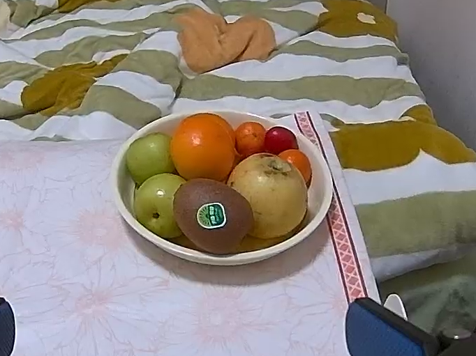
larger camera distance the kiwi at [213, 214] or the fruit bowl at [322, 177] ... fruit bowl
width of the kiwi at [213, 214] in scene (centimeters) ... 6.1
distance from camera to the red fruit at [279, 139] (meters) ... 0.489
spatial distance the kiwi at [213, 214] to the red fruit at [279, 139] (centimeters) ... 14.4
